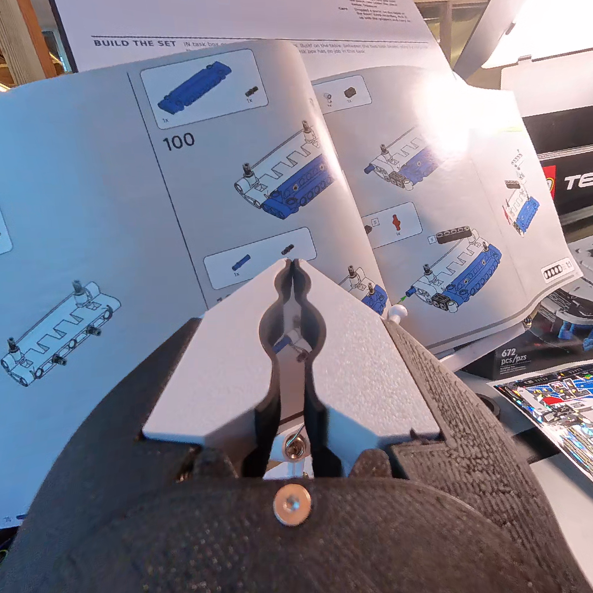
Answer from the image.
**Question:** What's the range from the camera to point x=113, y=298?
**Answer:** 0.145 metres.

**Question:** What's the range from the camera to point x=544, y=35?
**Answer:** 0.351 metres.

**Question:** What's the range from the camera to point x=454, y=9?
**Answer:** 3.352 metres.

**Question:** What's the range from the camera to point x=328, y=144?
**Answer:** 0.173 metres.

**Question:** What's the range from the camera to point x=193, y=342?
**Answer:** 0.087 metres.

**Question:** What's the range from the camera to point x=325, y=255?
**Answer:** 0.164 metres.

